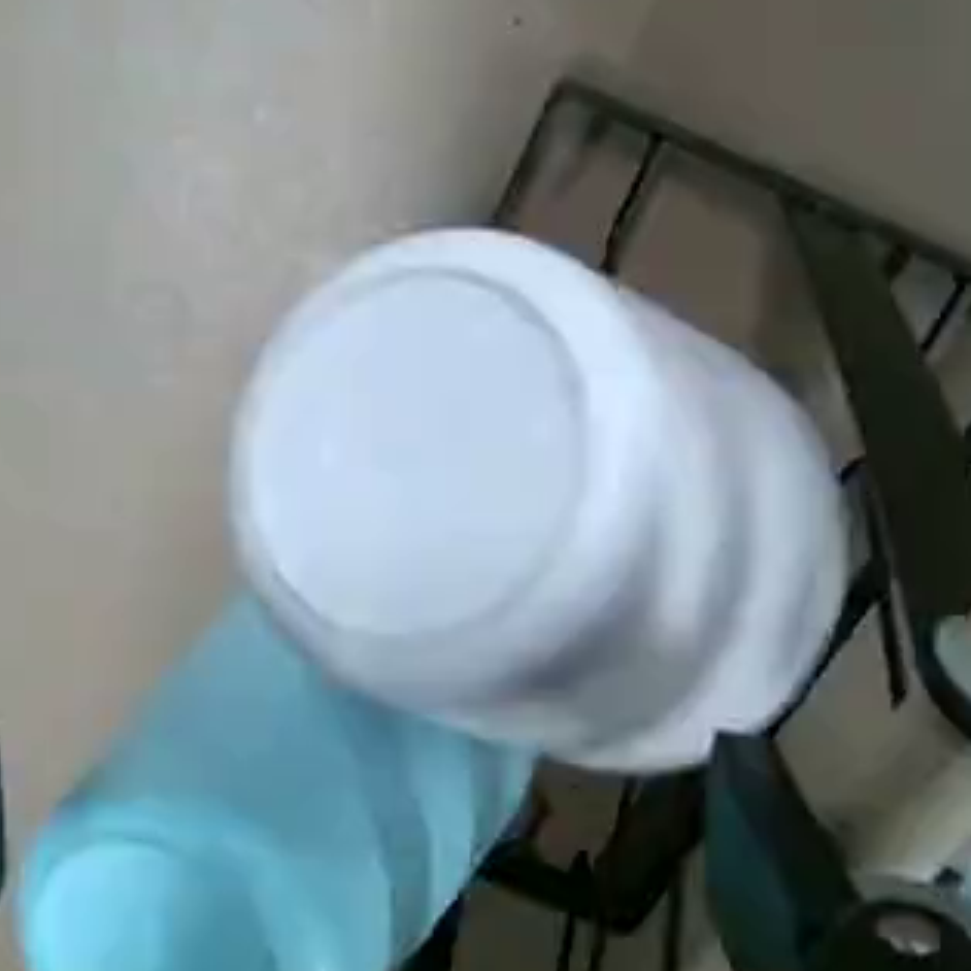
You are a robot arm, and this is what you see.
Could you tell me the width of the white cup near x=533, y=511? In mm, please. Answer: about 66 mm
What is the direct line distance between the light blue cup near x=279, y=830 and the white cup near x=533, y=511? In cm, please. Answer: about 6.2 cm
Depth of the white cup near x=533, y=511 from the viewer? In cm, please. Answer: about 15.7 cm
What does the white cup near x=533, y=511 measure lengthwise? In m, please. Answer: about 0.097 m
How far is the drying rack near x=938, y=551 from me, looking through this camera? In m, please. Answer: about 0.143 m
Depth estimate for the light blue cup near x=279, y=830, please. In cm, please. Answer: about 17.4 cm
